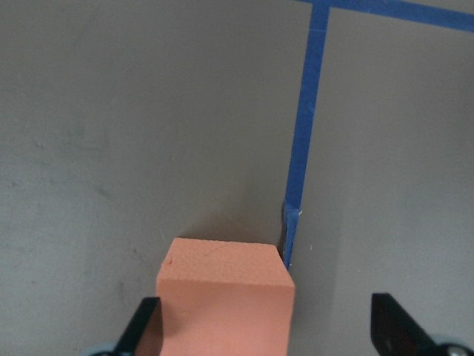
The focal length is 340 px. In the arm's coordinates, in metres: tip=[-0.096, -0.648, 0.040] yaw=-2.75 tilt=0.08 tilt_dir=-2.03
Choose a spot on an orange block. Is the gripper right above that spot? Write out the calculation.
Orange block: at (227, 296)
Going straight down, the gripper lands at: (264, 303)
Error right in the image ≈ -0.018 m
Error up in the image ≈ 0.012 m
Image right, in the arm's axes = (cos(yaw), sin(yaw)) = (cos(-2.75), sin(-2.75)) = (-0.924, -0.382)
Image up, in the arm's axes = (-sin(yaw), cos(yaw)) = (0.382, -0.924)
Move = error right × image right + error up × image up = -0.018 × (-0.924, -0.382) + 0.012 × (0.382, -0.924) = (0.021, -0.004) m
New position = tip + move = (-0.096, -0.648) + (0.021, -0.004) = (-0.075, -0.652) m
Distance to move = √(0.021² + (-0.004)²) = 0.021 m
Lined up (within 0.02 m)? 0.021 ≥ 0.02, so no
